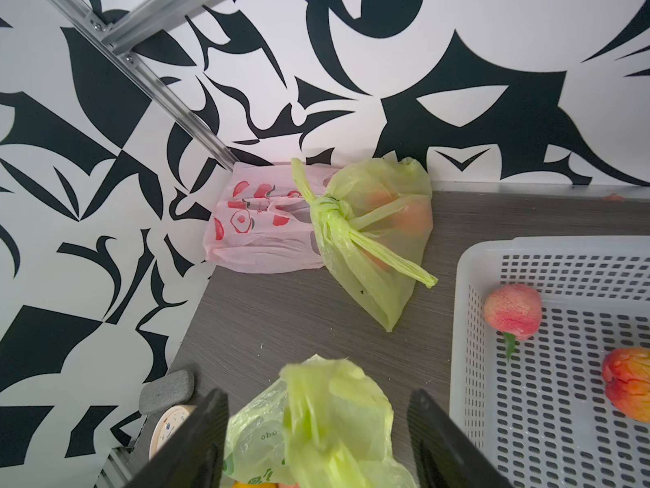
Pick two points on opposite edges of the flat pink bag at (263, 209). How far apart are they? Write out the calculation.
Real span: about 24.9 cm
Endpoints: (262, 273), (265, 166)
Apparent span = sqrt((265 - 262)^2 + (273 - 166)^2) = 107 px
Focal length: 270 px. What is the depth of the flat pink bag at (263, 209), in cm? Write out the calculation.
Distance = focal length * real span / apparent span = 270 * 24.9 / 107 = 62.8 cm
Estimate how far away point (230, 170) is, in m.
0.79
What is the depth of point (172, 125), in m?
0.66
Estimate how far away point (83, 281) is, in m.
0.56
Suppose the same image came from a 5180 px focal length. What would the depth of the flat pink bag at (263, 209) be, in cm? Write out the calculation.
Distance = focal length * real span / apparent span = 5180 * 24.9 / 107 = 1205.4 cm
